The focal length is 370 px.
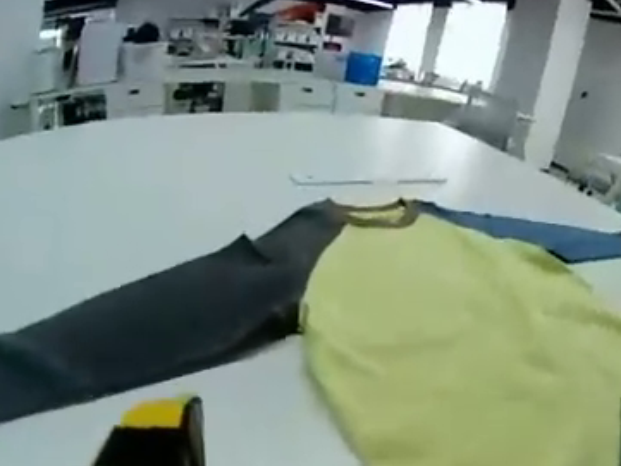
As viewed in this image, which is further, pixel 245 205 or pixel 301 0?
pixel 301 0

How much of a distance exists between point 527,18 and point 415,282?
16.002ft

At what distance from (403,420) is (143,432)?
0.179 meters

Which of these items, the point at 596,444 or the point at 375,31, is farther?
the point at 375,31

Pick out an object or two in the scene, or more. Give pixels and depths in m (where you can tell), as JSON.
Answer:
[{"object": "dark grey sleeve", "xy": [138, 332], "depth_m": 0.260}, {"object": "thin pale strip", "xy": [367, 179], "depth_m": 0.605}, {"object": "blue sleeve", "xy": [551, 236], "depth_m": 0.469}, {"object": "white table", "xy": [52, 208]}]

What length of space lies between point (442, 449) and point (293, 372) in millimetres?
115

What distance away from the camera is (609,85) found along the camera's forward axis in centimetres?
342.0

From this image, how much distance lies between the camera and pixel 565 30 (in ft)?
10.300

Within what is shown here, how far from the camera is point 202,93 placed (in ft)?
15.065

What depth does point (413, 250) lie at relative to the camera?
397mm

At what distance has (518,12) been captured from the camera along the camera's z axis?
3539 mm

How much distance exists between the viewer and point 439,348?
265 millimetres

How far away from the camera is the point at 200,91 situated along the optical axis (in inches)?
180.08

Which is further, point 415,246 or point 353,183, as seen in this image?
point 353,183

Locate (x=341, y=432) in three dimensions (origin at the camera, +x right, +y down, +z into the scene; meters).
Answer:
(0.013, 0.123, 0.201)

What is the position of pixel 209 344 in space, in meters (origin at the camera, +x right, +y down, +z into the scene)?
(-0.080, 0.081, 0.259)

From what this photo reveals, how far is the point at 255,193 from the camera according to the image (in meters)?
0.523

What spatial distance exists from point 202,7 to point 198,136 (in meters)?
6.466
